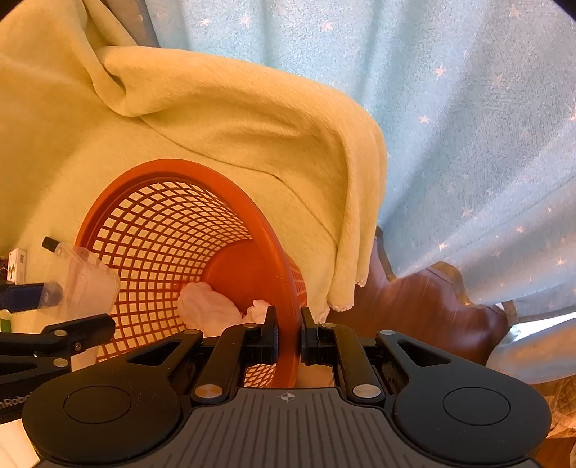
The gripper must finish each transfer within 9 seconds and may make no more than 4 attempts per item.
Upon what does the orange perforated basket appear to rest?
On the yellow cloth
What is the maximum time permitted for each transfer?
9 seconds
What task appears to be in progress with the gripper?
Moving items into or out of a container
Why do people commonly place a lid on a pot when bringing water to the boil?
A lid retains heat, so the water boils sooner.
Of pixel (363, 381) and pixel (291, 77), which sits deeper in the scene?
pixel (291, 77)
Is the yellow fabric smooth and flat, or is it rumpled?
The yellow fabric is rumpled, with thick folds.
